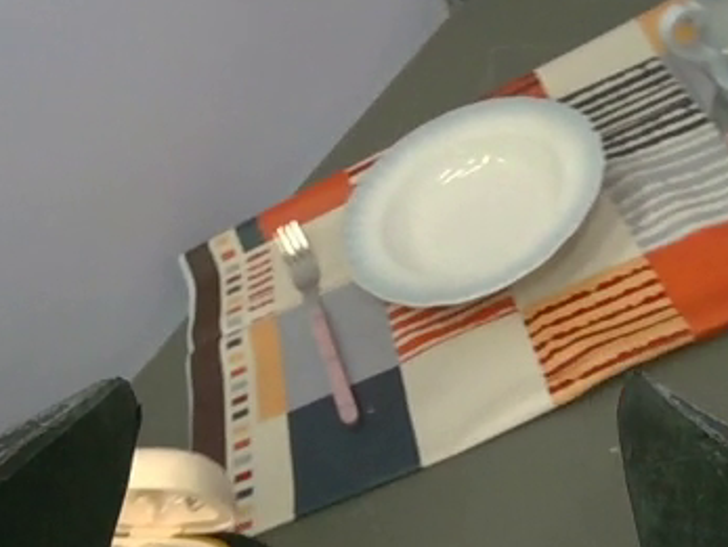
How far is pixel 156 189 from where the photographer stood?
74.3 cm

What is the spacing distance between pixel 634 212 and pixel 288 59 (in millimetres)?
390

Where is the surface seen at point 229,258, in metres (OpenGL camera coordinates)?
(-0.120, 0.013, -0.748)

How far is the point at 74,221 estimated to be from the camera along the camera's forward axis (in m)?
0.698

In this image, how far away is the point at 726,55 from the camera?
583mm

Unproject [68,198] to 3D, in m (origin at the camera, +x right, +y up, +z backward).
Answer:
(-0.244, 0.062, -0.689)

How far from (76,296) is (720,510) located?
67.9 cm

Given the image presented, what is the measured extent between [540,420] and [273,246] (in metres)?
0.318

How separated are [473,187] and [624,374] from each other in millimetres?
210

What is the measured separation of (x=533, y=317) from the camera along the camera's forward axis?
549mm

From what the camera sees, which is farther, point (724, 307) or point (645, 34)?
point (645, 34)

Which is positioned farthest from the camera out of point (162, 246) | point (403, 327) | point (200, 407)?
point (162, 246)

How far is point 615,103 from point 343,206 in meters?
0.242

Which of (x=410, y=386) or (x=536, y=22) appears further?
(x=536, y=22)

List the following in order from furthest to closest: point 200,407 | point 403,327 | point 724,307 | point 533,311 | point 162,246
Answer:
point 162,246 → point 200,407 → point 403,327 → point 533,311 → point 724,307

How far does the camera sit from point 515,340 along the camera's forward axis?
1.787 ft

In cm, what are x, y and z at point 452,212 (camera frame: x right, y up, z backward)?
(6.9, 4.7, -63.7)

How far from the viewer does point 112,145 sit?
70.4 centimetres

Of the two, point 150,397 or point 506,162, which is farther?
point 150,397

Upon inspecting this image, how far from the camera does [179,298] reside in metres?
0.784

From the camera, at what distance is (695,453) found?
0.110 metres

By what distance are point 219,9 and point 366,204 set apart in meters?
0.238

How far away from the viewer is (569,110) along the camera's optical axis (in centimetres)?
61.3
